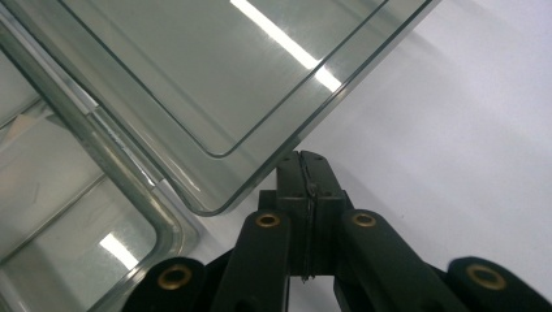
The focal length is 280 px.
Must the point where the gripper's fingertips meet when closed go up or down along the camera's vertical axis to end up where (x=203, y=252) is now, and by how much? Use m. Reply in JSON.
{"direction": "down", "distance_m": 0.030}

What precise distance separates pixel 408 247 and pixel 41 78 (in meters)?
0.10

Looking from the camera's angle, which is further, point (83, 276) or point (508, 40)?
point (508, 40)

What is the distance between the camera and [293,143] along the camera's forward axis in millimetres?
99

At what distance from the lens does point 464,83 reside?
0.410 ft

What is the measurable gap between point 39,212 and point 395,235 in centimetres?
11.7

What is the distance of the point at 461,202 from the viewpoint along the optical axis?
0.11 metres

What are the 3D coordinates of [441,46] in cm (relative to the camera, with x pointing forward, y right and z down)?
(13.1, 7.7, -5.1)

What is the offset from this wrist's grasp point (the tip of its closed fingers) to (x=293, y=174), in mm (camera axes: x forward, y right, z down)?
(-24, -3, -1)

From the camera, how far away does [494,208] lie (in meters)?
0.11

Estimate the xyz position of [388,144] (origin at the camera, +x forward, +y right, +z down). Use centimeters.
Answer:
(11.7, 4.7, -0.5)

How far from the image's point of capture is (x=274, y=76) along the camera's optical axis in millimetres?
126

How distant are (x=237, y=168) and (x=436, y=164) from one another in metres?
0.08

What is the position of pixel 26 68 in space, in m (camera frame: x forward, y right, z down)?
(0.079, -0.070, -0.025)

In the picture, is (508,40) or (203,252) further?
(508,40)

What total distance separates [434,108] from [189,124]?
0.10 m

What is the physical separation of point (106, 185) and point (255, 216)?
0.07m

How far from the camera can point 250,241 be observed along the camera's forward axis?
2.51 inches

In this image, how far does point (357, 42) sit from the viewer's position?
5.16 inches

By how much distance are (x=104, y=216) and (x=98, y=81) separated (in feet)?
0.20

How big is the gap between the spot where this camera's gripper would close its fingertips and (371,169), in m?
0.03

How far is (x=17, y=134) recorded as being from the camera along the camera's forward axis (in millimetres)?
116

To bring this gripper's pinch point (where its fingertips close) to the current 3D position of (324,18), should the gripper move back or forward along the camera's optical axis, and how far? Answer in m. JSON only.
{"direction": "forward", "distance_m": 0.023}

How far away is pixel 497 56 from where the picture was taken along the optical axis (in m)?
0.13

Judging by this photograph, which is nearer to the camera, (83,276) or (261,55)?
(83,276)
